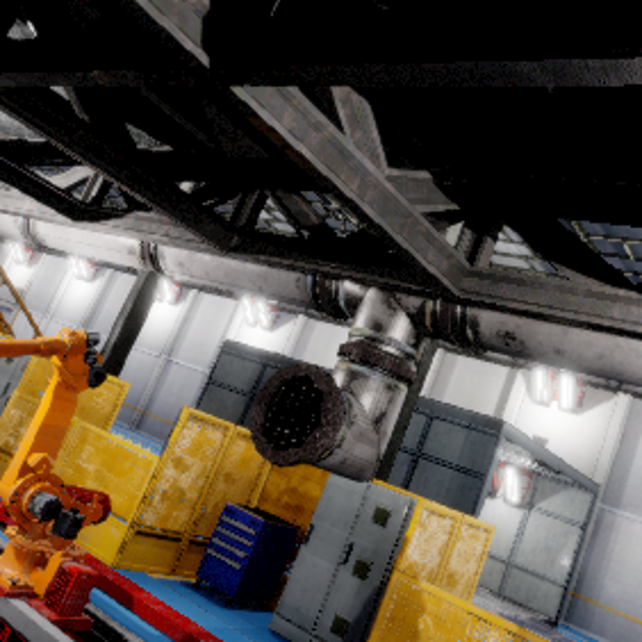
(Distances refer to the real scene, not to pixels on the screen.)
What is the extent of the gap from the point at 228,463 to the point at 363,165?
8484mm

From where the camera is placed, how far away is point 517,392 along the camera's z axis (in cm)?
2687

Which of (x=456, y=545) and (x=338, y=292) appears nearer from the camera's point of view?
(x=338, y=292)

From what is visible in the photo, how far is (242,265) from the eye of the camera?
18.1 ft

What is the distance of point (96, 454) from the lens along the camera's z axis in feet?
36.4

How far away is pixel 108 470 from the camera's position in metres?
10.8

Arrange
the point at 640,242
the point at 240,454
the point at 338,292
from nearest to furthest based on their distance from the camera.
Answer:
the point at 338,292, the point at 240,454, the point at 640,242

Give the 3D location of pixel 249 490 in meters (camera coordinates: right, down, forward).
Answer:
(-1.02, 2.63, 11.56)

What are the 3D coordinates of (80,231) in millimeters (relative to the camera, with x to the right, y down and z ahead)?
(-2117, -820, 6994)

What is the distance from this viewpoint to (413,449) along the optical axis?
1788cm

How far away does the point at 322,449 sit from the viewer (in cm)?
407

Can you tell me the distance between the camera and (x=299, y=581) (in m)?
9.66

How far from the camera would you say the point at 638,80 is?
1.66m

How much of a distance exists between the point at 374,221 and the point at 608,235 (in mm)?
14082

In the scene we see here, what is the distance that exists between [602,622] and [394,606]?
18.4 meters

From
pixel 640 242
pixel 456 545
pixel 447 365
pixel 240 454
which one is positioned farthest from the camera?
pixel 447 365

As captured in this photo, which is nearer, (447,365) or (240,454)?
(240,454)

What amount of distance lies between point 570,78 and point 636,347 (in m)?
2.13

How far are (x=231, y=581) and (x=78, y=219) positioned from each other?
222 inches

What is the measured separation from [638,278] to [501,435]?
17.8 feet

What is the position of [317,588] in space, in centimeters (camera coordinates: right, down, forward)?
(3, 343, 946)

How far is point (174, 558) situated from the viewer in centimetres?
1071

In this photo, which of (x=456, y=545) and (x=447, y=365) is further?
(x=447, y=365)
